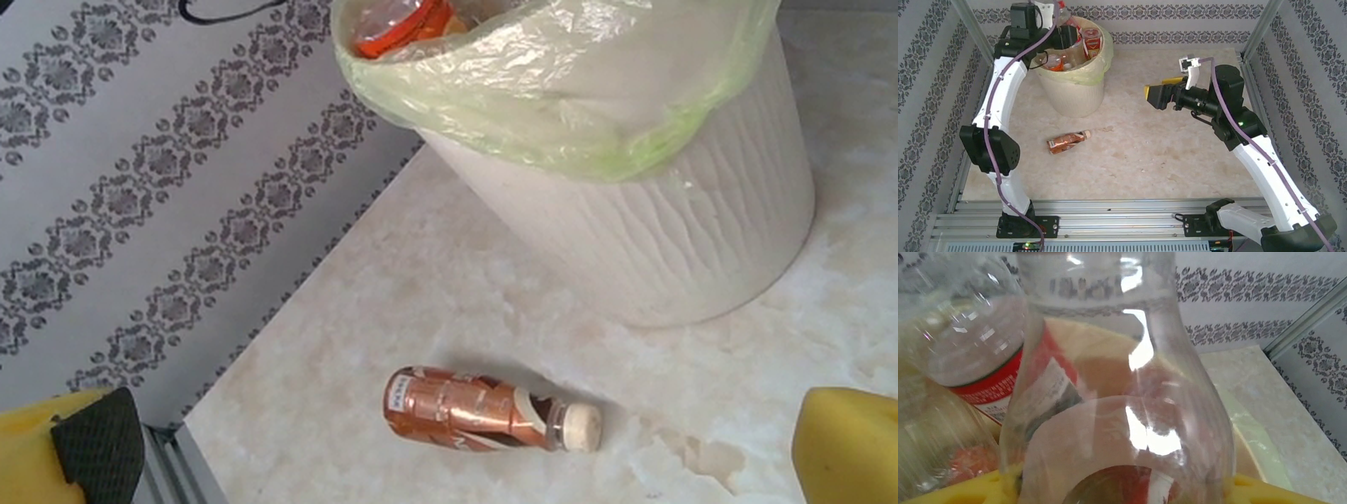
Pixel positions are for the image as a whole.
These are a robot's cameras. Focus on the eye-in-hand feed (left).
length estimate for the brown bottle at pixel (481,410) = 168 mm
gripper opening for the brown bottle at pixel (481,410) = 50 mm
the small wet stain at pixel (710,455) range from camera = 427 mm
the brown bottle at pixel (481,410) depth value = 482 mm
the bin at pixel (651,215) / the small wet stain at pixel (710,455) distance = 166 mm
